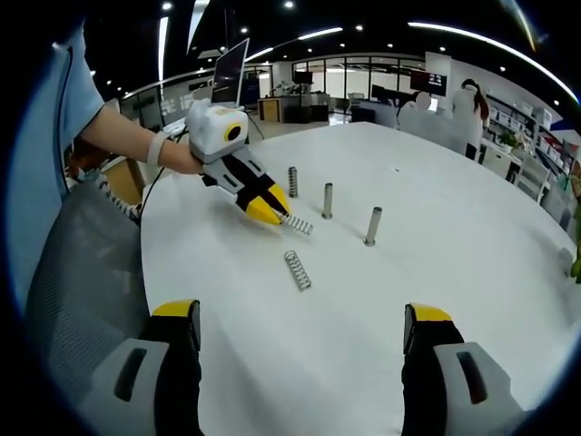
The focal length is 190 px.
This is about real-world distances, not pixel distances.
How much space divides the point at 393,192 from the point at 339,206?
138mm

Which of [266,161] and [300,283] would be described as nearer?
[300,283]

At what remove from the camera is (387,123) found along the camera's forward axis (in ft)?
12.13

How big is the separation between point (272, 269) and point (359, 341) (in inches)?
5.18

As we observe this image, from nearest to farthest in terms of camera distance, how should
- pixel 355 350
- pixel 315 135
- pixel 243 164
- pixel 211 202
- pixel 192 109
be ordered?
1. pixel 355 350
2. pixel 192 109
3. pixel 243 164
4. pixel 211 202
5. pixel 315 135

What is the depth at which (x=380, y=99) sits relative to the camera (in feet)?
12.95

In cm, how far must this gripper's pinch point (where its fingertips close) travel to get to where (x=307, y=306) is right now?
7.1

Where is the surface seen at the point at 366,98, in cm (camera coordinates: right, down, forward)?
(188.9, -344.7, 431.5)

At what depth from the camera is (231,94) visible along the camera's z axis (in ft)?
1.64

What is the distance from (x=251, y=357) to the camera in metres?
0.15

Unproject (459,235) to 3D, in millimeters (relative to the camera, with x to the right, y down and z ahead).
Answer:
(288, 24, 254)

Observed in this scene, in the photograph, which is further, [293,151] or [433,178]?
[293,151]

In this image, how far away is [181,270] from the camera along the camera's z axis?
22.7 centimetres

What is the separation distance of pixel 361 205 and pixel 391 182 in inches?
5.46

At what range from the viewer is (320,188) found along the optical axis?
381 mm

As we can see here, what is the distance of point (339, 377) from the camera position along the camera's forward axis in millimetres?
128

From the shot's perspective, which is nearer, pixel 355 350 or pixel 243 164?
pixel 355 350

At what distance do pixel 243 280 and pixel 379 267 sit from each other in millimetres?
169

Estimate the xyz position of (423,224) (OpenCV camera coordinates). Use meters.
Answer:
(0.216, 0.004, 0.282)

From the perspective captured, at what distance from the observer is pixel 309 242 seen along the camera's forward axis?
0.866 feet

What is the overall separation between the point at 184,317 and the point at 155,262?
0.23 m

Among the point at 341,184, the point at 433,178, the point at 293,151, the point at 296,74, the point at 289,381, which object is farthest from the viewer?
the point at 296,74

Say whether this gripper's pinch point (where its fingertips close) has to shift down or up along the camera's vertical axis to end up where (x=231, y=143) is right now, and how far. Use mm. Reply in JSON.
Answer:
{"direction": "up", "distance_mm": 169}

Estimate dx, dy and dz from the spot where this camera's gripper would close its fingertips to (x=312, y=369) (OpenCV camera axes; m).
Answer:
(0.009, 0.071, 0.012)

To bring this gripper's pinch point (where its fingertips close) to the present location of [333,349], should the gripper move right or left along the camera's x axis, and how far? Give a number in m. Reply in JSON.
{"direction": "right", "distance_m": 0.029}

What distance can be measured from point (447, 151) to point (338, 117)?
4.55 meters

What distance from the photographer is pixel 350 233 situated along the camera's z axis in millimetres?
275
